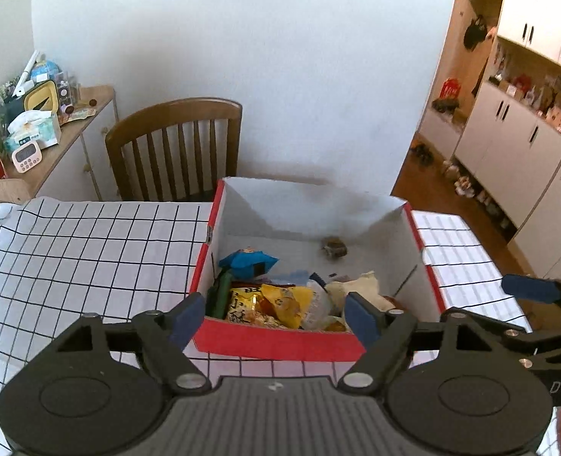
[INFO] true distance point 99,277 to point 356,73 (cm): 104.7
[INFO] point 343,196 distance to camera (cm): 40.4
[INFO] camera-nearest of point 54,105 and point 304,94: point 54,105
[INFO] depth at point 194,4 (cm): 68.5
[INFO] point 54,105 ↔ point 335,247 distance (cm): 94.6
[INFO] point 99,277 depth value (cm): 36.0
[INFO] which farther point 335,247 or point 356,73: point 356,73
